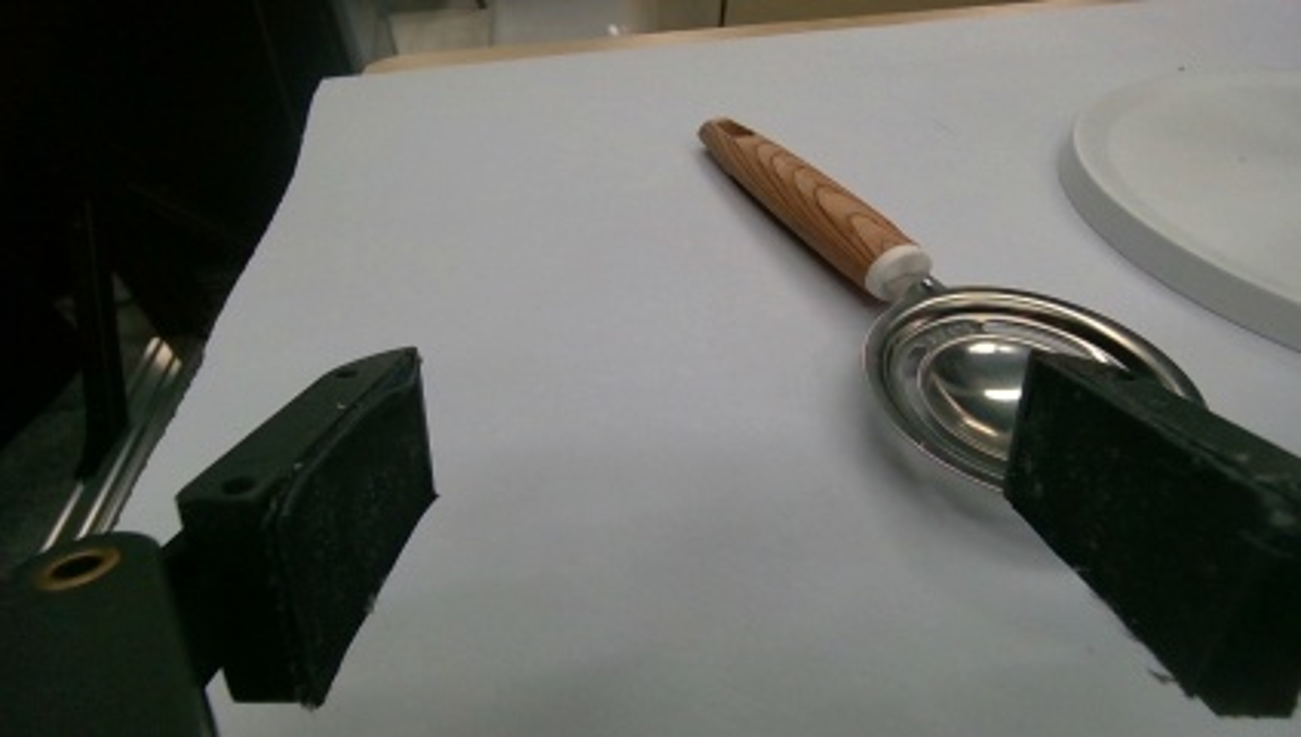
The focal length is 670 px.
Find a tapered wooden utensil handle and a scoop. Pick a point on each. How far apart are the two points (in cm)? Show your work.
Tapered wooden utensil handle: pixel (839, 222), depth: about 19.9 cm
Scoop: pixel (955, 339), depth: about 16.6 cm
Gap across the image: about 4.1 cm
Depth gap = 19.9 - 16.6 = 3.3 cm
Distance = sqrt(gap across the image^2 + depth gap^2) = sqrt(4.1^2 + 3.3^2) = 5.3 cm
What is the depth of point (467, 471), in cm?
15.9
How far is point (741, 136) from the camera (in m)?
0.252
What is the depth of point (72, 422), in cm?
108.1
